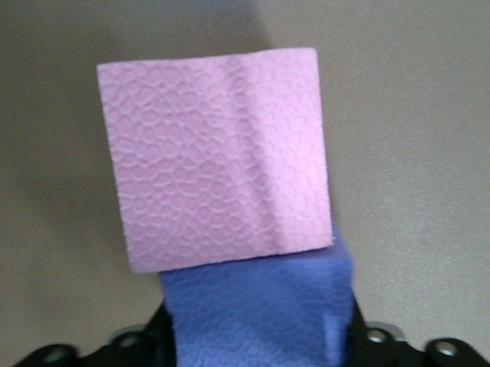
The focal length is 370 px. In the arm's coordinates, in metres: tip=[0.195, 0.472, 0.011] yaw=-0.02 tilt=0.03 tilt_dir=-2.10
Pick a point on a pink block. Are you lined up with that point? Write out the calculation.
Pink block: pixel (217, 159)
Spot straight below the gripper: (262, 299)
Offset right in the image ≈ -0.007 m
Offset up in the image ≈ 0.069 m
Image right, in the arm's axes = (cos(yaw), sin(yaw)) = (cos(-0.02), sin(-0.02)) = (1.000, -0.020)
Image up, in the arm's axes = (-sin(yaw), cos(yaw)) = (0.020, 1.000)
Move = offset right · image right + offset up · image up = -0.007 · (1.000, -0.020) + 0.069 · (0.020, 1.000) = (-0.006, 0.069) m
New position = tip + move = (0.195, 0.472) + (-0.006, 0.069) = (0.189, 0.541) m
Length of the move = √((-0.006)² + 0.069²) = 0.069 m
Lined up (within 0.02 m)? 0.069 ≥ 0.02, so no
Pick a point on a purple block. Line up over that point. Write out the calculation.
Purple block: pixel (256, 316)
Spot straight below the gripper: (262, 299)
Offset right in the image ≈ 0.002 m
Offset up in the image ≈ 0.019 m (measured parallel to the ground, though from here the point appears below the landing spot)
Image right, in the arm's axes = (cos(yaw), sin(yaw)) = (cos(-0.02), sin(-0.02)) = (1.000, -0.020)
Image up, in the arm's axes = (-sin(yaw), cos(yaw)) = (0.020, 1.000)
Move = offset right · image right + offset up · image up = 0.002 · (1.000, -0.020) + 0.019 · (0.020, 1.000) = (0.002, 0.019) m
New position = tip + move = (0.195, 0.472) + (0.002, 0.019) = (0.197, 0.491) m
Length of the move = √(0.002² + 0.019²) = 0.019 m
Lined up to begin with (within 0.02 m)? 0.019 < 0.02, so yes
